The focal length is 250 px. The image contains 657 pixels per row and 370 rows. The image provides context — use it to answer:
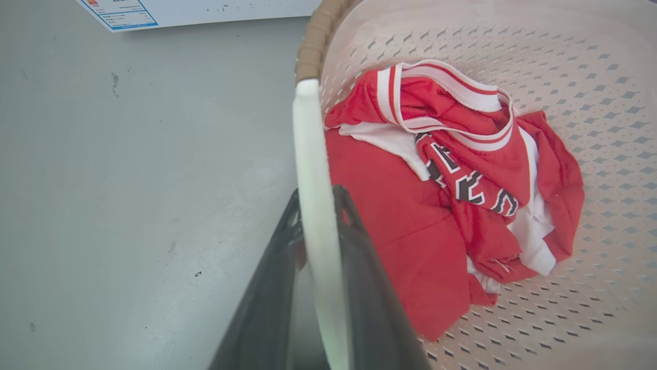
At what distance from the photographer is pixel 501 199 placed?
8.92 inches
